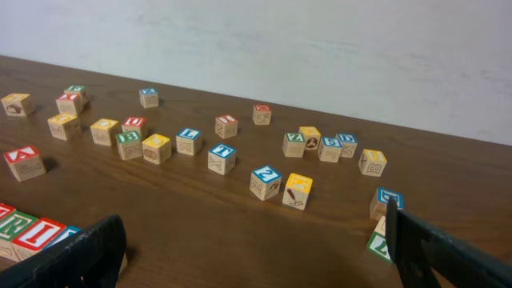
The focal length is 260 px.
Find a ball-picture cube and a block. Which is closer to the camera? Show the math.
Ball-picture cube: pixel (189, 138), depth ≈ 39.4 cm
Block: pixel (24, 159), depth ≈ 31.5 cm
Compare the depths: 31.5 < 39.4
Closer: block
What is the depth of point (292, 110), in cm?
59.5
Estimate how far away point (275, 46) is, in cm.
55.6
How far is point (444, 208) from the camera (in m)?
0.367
